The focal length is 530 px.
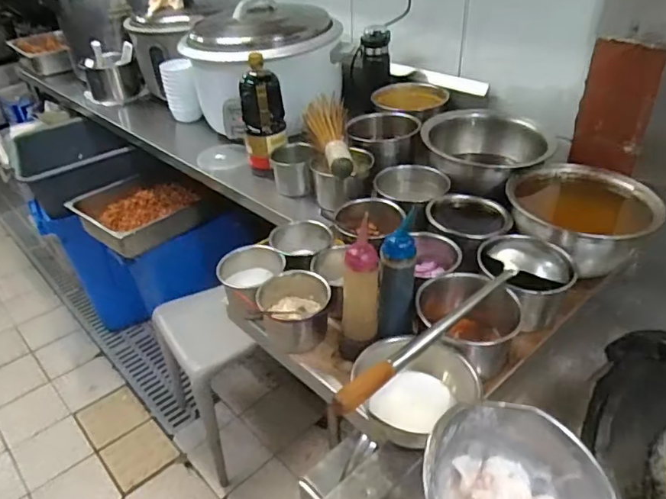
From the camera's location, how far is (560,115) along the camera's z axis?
1.285 metres

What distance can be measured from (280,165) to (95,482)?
1.175 m

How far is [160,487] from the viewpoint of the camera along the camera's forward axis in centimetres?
160.3

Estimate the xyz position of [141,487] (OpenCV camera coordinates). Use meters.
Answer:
(-0.591, 0.737, 1.608)

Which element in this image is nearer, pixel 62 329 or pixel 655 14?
pixel 655 14

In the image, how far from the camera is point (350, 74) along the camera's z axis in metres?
1.600

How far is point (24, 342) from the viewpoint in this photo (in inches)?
86.74

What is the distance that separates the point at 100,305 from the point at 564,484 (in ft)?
6.729

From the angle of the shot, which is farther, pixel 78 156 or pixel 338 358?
pixel 78 156

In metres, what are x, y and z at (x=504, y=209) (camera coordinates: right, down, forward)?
(0.331, -0.078, 1.026)

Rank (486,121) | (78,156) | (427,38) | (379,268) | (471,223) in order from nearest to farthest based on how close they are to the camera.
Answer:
(379,268) < (471,223) < (486,121) < (427,38) < (78,156)

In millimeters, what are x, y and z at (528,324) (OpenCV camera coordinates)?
(339, 131, 924)

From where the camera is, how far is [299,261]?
97.4cm

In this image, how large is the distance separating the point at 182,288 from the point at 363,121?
0.944 meters

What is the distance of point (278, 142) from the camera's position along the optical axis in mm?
1286

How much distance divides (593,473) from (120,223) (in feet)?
5.058

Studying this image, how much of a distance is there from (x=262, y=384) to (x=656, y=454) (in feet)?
4.962

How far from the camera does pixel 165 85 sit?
163.5 centimetres

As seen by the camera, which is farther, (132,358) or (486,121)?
(132,358)

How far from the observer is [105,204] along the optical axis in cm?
168.7

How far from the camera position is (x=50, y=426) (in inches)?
71.69

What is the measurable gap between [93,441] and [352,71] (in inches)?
58.20

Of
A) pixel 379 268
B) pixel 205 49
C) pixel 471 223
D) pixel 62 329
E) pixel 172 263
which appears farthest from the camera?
pixel 62 329
